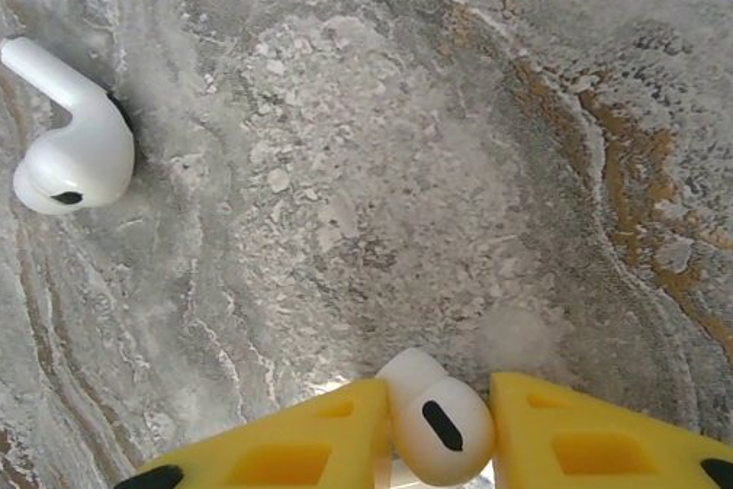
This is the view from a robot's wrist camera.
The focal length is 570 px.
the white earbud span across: 15mm
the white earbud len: 23mm
